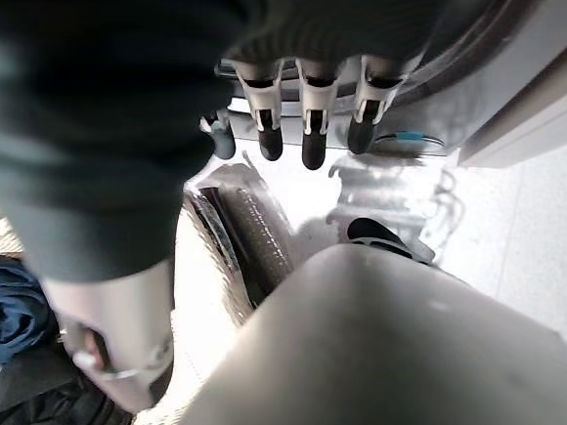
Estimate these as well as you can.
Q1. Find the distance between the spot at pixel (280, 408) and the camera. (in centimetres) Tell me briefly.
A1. The spot at pixel (280, 408) sits 9.2cm from the camera.

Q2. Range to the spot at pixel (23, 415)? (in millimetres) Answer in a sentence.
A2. Measured from the camera, the spot at pixel (23, 415) is 354mm away.

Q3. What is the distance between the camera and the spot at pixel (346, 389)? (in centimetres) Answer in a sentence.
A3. The distance from the camera to the spot at pixel (346, 389) is 9.9cm.

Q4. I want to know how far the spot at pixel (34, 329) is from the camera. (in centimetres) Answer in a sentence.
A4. The camera sees the spot at pixel (34, 329) at a depth of 36.7cm.

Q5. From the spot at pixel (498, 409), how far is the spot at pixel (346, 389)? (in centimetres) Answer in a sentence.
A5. The real-world distance between the spot at pixel (498, 409) and the spot at pixel (346, 389) is approximately 5.0cm.

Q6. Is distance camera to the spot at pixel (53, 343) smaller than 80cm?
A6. yes

